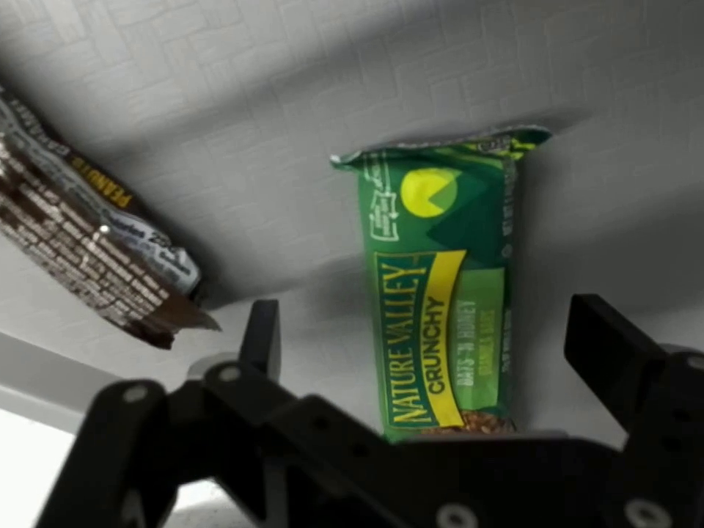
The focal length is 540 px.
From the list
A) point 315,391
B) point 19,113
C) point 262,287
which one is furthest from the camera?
point 315,391

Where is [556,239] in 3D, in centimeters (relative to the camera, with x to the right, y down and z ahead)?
(6.4, -0.8, 17.1)

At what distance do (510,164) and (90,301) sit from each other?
0.391ft

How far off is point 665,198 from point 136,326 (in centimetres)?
16.1

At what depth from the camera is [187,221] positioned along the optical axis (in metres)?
0.166

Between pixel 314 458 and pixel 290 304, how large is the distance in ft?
0.334

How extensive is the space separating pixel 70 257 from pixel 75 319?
5.7 centimetres

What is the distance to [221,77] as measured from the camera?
0.146 meters

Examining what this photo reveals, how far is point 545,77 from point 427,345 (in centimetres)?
8.2

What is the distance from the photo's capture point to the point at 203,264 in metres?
0.174

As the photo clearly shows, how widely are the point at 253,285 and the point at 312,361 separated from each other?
0.037 m

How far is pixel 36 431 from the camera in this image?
0.703 feet

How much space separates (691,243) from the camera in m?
0.173

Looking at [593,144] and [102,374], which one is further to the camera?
[102,374]

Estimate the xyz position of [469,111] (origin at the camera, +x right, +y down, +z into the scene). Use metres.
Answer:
(0.033, -0.043, 0.151)

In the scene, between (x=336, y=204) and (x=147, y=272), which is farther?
(x=336, y=204)

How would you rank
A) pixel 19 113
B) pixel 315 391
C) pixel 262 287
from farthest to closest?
pixel 315 391 > pixel 262 287 > pixel 19 113

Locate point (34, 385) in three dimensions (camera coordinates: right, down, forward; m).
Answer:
(-0.113, 0.043, 0.186)

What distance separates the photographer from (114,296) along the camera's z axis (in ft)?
0.471

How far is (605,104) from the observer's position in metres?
0.151

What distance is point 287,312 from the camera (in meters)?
0.184

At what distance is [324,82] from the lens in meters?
0.147

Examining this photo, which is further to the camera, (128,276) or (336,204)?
(336,204)
